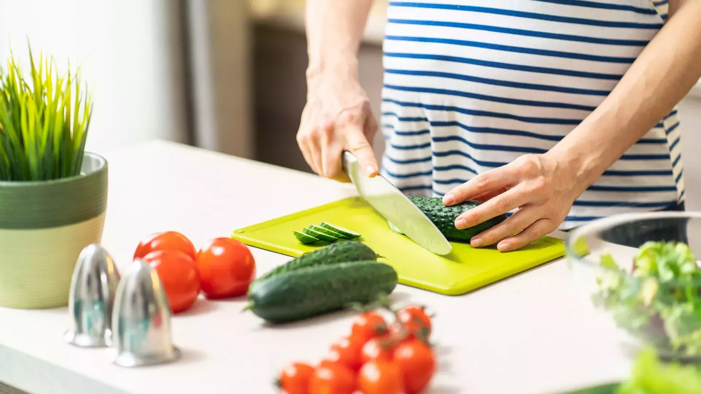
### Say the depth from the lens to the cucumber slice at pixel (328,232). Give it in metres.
1.378

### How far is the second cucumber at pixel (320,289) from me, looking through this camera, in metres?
1.145

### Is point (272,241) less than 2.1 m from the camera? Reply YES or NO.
YES

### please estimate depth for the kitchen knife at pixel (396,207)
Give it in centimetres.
141.5

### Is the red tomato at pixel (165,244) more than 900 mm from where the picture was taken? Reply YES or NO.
YES

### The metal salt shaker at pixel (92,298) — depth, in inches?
43.6

